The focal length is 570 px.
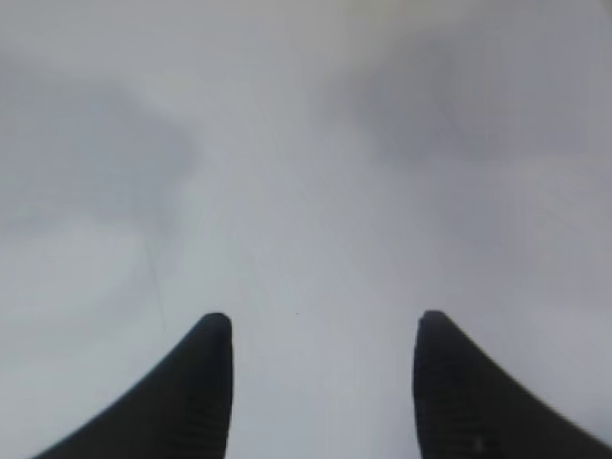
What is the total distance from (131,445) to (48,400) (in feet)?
0.637

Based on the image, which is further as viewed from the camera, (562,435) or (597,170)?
(597,170)

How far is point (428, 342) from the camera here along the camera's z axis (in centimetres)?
10.6

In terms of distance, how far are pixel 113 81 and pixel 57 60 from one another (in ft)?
0.074

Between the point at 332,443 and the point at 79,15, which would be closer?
the point at 79,15

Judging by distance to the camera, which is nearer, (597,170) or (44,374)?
(44,374)

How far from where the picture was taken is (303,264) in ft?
0.843

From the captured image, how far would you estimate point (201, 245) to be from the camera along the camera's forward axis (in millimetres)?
248

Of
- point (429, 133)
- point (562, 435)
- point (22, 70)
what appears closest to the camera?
point (562, 435)

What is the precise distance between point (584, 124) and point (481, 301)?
100mm

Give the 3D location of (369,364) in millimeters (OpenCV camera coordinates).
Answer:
(29, 62, 267)

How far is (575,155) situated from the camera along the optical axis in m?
0.276

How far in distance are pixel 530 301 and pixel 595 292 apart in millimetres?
35

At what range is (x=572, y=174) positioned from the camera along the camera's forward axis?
0.276 m

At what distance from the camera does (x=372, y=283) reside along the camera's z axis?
10.38 inches

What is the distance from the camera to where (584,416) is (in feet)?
0.952

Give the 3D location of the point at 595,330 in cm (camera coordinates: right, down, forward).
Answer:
(14.4, 5.0, 28.7)

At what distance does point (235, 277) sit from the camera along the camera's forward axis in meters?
0.252

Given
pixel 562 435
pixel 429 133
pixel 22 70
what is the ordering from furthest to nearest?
1. pixel 429 133
2. pixel 22 70
3. pixel 562 435

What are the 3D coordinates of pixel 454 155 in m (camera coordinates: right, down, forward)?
(0.070, -0.035, 0.265)

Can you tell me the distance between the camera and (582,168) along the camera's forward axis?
277mm

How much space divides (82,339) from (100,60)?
11.6 cm
